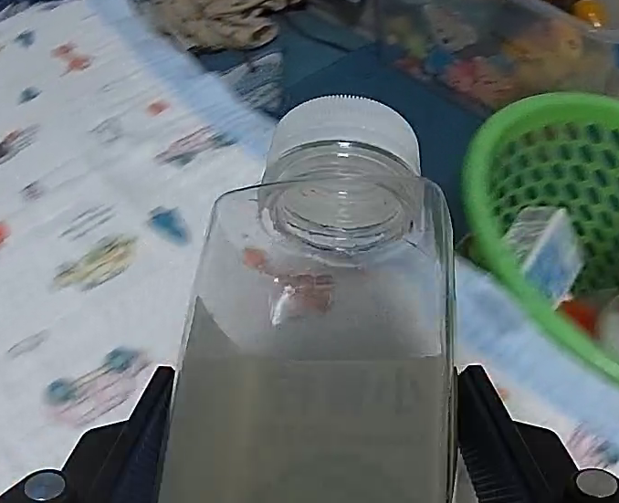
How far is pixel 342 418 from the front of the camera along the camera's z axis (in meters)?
0.093

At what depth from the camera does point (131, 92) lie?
1.270 feet

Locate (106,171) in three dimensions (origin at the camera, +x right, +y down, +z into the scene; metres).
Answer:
(-0.127, -0.050, 0.334)

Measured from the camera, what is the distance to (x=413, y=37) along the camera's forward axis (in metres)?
0.869

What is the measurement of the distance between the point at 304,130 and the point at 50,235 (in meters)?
0.222

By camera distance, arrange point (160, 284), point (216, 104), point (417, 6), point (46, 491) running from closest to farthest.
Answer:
point (46, 491) < point (160, 284) < point (216, 104) < point (417, 6)

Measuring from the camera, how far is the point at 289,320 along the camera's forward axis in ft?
0.348

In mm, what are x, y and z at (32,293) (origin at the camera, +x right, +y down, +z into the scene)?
(-147, 23, 274)

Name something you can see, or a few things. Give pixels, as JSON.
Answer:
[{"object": "clear square-sided bottle", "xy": [307, 435]}]

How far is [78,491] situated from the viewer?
2.99 inches

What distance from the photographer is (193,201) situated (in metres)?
0.319

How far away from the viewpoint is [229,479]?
3.48 inches

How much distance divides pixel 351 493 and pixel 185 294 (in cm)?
20.6

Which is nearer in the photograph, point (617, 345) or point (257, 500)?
point (257, 500)

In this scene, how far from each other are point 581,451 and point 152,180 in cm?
27.8

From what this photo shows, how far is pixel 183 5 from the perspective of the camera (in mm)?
972

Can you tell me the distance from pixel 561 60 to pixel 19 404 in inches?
29.94

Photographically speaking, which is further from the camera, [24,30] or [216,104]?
[24,30]
